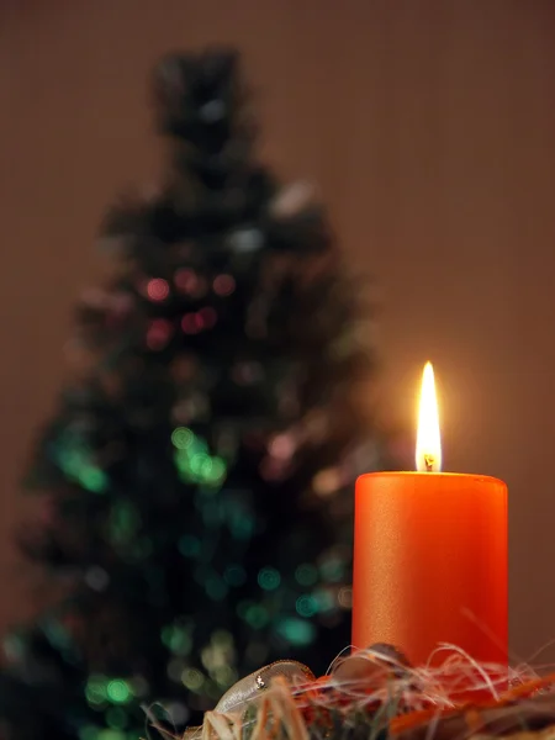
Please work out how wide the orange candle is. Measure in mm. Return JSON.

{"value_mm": 47}

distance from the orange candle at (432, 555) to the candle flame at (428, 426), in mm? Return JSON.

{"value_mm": 75}

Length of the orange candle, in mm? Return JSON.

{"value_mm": 89}

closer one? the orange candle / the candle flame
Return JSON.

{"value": "orange candle"}

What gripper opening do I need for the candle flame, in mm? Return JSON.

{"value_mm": 7}

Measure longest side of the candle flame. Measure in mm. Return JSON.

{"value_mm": 39}

